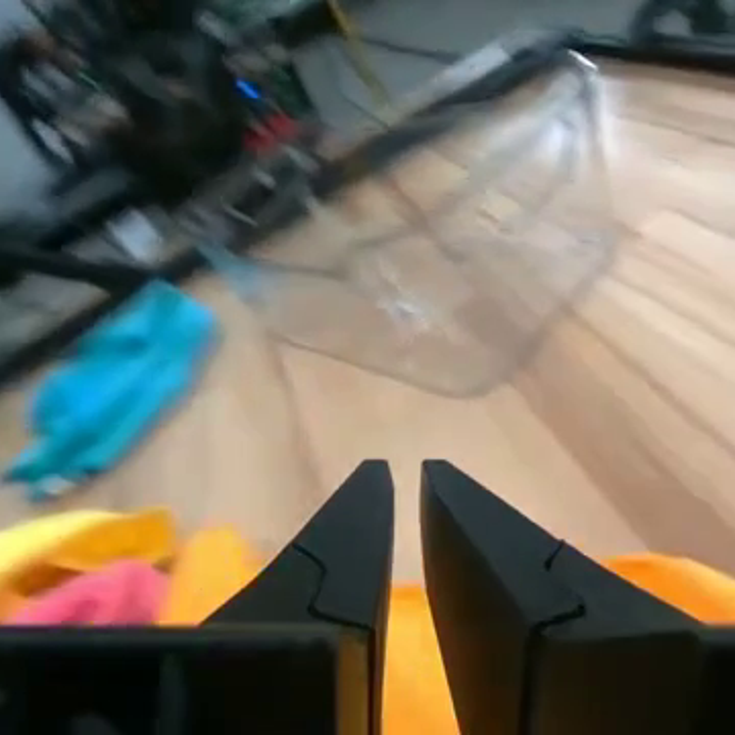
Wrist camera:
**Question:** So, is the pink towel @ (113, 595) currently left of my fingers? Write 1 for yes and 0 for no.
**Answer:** 1

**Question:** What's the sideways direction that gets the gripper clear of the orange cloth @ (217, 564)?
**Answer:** right

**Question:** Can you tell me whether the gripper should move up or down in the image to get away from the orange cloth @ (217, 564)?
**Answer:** up

